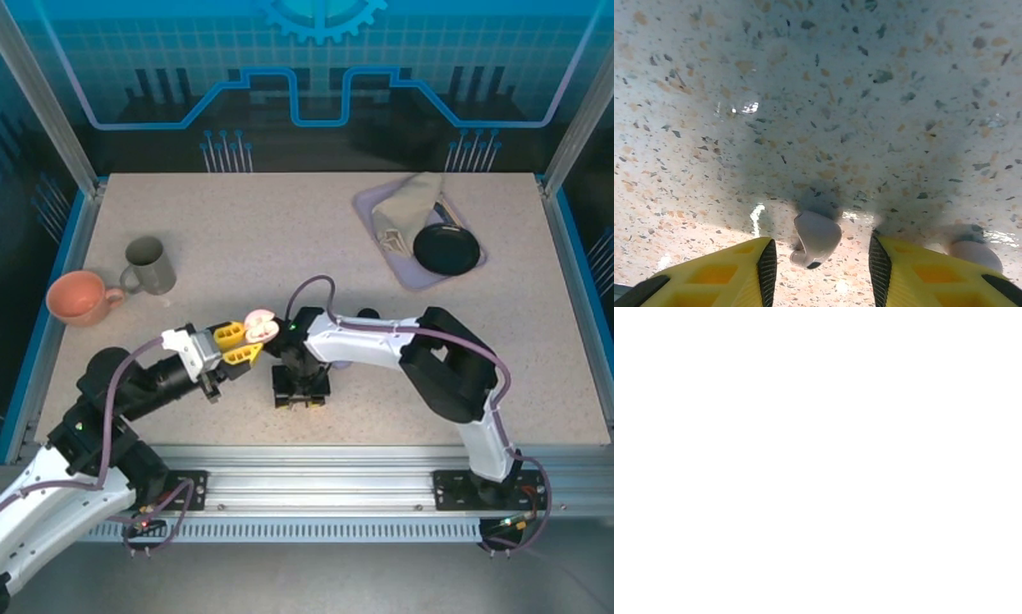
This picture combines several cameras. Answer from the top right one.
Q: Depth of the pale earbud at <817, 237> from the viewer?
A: Approx. 7.9 cm.
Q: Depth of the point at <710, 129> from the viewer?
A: Approx. 7.4 cm.
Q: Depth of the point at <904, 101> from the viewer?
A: Approx. 6.1 cm.
